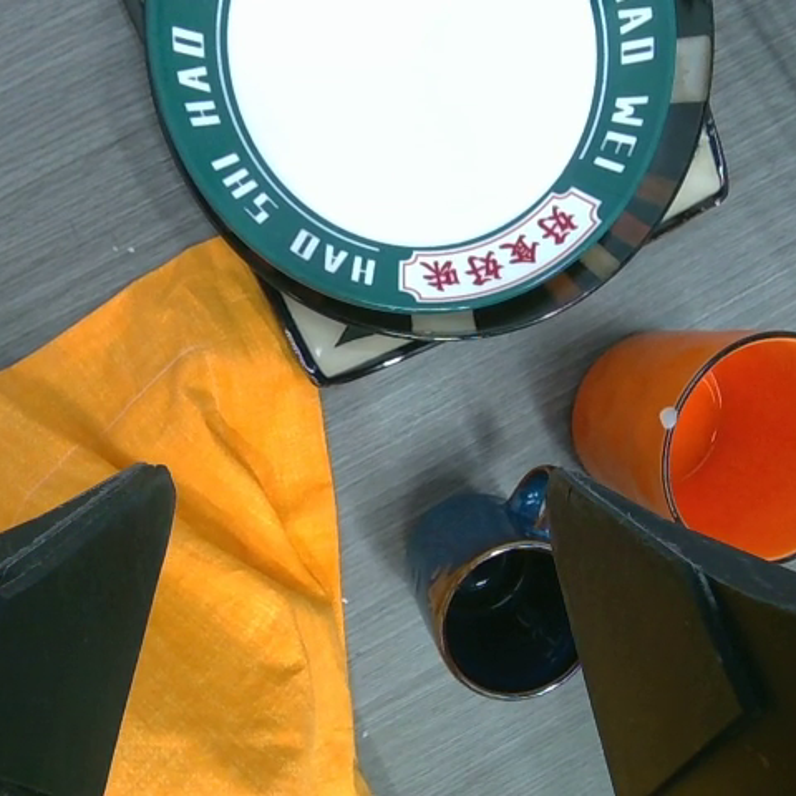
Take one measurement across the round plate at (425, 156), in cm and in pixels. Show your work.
True span ≈ 18.3 cm
Edge pixels: (179, 157), (654, 157)
Apparent span = 654 − 179 = 475 px
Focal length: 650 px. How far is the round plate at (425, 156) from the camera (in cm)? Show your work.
Depth = focal length × true span ÷ apparent span = 650 × 18.3 ÷ 475 = 25.0 cm
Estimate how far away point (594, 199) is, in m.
0.262
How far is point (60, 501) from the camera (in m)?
0.250
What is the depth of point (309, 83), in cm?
25.0
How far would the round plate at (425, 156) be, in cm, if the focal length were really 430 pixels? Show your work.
Depth = focal length × true span ÷ apparent span = 430 × 18.3 ÷ 475 = 16.6 cm
